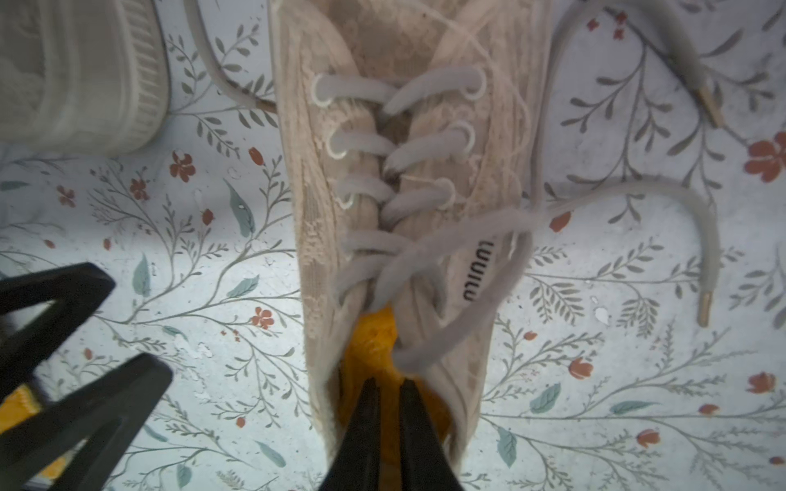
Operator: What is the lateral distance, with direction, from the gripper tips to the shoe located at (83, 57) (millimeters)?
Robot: 126 mm to the left
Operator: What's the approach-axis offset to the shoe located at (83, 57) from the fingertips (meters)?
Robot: 0.067 m
